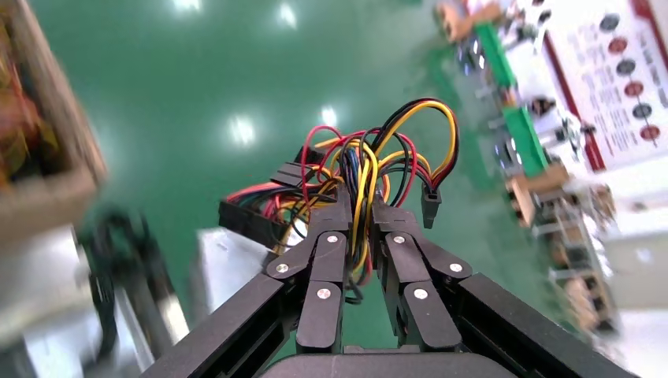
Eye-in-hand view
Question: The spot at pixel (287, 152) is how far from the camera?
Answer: 0.775 m.

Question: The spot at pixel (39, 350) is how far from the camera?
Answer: 0.306 m.

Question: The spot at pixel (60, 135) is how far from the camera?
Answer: 0.382 m.

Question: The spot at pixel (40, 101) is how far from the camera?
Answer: 0.381 m.

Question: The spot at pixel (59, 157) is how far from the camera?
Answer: 0.392 m.

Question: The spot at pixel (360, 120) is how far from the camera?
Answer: 1.055 m.

